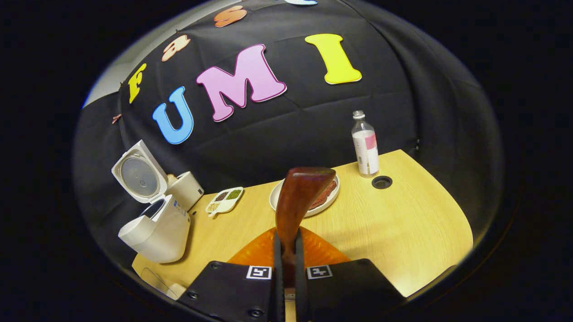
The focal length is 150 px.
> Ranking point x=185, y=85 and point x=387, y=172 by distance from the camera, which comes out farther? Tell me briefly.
Between point x=185, y=85 and point x=387, y=172, the more distant from the lens is point x=185, y=85.
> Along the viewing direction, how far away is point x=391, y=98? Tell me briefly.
The camera is separated from point x=391, y=98 by 17.0 inches.
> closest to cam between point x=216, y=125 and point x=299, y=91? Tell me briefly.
Of point x=299, y=91 and point x=216, y=125, the one nearer the lens is point x=299, y=91.
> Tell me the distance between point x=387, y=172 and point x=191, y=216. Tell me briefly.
Point x=191, y=216 lies at a distance from point x=387, y=172 of about 29.5 inches.
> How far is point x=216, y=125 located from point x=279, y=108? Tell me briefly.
The distance of point x=216, y=125 from point x=279, y=108 is about 11.7 inches.
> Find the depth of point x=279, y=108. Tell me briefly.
Point x=279, y=108 is at a depth of 20.7 inches.
